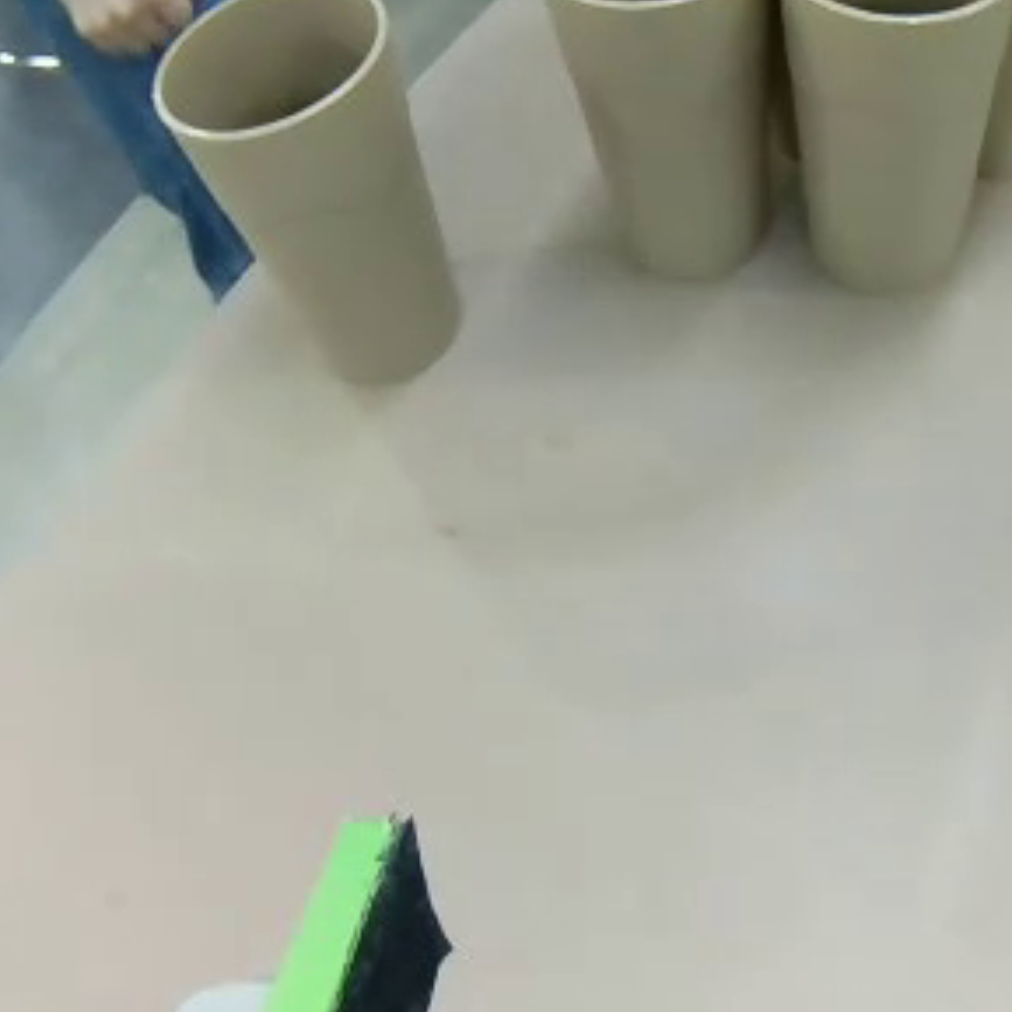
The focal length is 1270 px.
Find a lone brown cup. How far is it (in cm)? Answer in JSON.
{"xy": [320, 173], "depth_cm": 42.6}
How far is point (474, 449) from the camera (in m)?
0.517
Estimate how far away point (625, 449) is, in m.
0.508
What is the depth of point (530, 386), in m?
0.531
